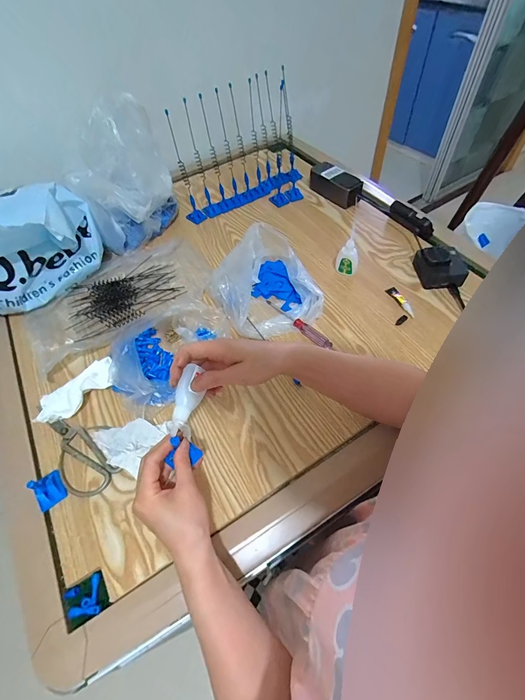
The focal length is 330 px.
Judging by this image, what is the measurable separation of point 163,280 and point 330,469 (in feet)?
1.572

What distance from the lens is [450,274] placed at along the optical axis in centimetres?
60.9

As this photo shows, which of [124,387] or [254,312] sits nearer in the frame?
[124,387]

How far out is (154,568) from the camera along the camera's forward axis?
39.8 cm

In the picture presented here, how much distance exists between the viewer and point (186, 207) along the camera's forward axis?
0.835 meters

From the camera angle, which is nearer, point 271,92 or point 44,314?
point 44,314

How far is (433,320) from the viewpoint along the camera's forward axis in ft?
1.896

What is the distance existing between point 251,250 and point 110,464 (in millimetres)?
422

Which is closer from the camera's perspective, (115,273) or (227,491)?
(227,491)

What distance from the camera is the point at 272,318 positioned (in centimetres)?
59.8

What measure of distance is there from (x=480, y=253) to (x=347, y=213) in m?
0.305

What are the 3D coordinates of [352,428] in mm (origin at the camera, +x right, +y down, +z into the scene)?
(131, 115, 478)

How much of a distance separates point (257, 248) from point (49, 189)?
365mm

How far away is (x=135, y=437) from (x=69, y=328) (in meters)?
0.282

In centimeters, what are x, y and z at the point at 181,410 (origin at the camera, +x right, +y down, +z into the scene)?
(-8.6, 6.4, 34.8)

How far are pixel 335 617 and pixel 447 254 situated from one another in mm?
607

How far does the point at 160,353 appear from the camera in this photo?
1.867 feet

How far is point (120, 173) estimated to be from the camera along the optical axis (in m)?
0.641

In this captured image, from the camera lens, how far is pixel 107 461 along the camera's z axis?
46.4cm

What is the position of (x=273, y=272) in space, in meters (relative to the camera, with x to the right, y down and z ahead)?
(0.023, -0.157, 0.660)

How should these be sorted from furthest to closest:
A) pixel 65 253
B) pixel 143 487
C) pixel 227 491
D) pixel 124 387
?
pixel 65 253
pixel 124 387
pixel 227 491
pixel 143 487

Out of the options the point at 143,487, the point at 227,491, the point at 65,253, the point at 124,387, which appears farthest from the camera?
the point at 65,253

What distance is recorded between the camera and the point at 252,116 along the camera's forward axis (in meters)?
0.724
